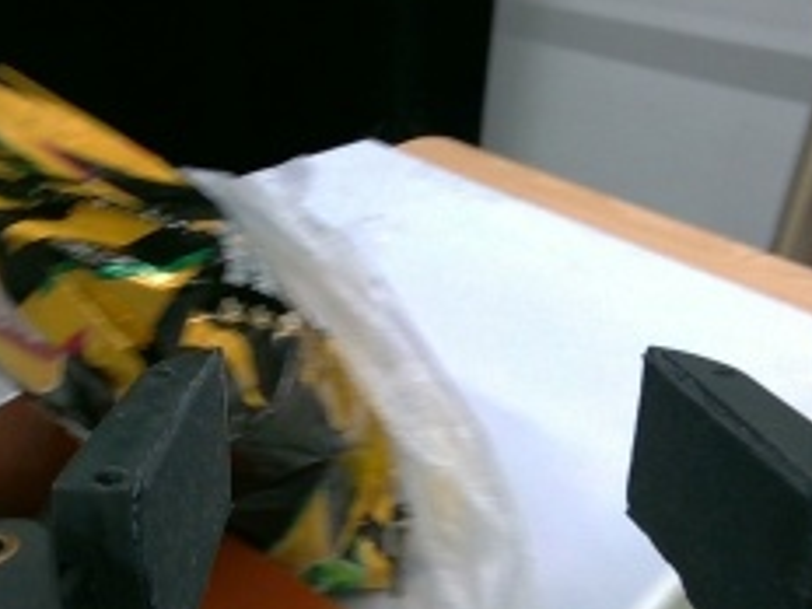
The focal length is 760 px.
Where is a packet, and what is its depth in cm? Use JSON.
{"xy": [75, 257], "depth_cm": 16.6}
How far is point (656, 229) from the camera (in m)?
0.527
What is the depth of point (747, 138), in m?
1.347
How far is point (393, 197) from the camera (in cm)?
54.6
